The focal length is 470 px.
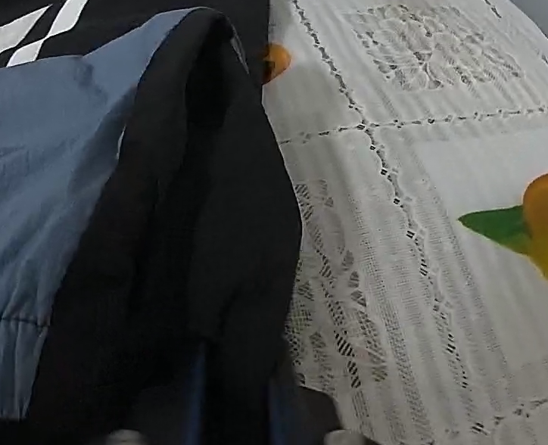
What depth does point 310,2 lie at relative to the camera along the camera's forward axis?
0.839 ft

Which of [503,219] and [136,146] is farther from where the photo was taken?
[503,219]

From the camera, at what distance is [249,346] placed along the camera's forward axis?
0.119 m

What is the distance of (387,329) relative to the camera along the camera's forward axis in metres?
0.142

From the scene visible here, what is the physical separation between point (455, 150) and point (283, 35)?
11.2 centimetres

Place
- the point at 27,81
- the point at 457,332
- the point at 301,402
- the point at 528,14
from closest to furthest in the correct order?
the point at 301,402 → the point at 457,332 → the point at 27,81 → the point at 528,14

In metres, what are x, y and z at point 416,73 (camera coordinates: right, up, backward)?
(0.070, 0.072, -0.213)

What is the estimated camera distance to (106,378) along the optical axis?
0.106 meters

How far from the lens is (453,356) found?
0.441 feet

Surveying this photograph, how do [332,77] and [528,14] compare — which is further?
[528,14]

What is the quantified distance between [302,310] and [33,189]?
0.100 metres

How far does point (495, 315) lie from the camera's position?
5.53 inches

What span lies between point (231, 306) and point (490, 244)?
0.314 ft

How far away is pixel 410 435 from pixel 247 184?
0.092 metres

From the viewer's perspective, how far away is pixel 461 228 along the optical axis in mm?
160

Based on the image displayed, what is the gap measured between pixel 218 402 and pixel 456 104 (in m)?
0.165

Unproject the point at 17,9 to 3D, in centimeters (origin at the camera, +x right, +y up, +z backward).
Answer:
(-18.0, 15.5, -27.3)

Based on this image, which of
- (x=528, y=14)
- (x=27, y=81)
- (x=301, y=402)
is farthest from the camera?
(x=528, y=14)

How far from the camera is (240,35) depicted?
0.220 meters

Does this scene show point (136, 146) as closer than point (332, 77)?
Yes

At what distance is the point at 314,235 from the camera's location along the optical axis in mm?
163

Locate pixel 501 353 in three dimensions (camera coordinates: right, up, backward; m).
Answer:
(0.073, -0.041, -0.133)
